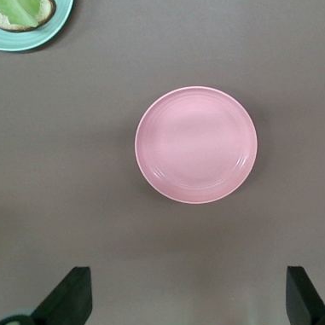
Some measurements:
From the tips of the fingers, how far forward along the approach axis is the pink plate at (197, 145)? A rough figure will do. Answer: 398 mm.
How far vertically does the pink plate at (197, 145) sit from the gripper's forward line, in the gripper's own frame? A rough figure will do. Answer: 33 mm up.
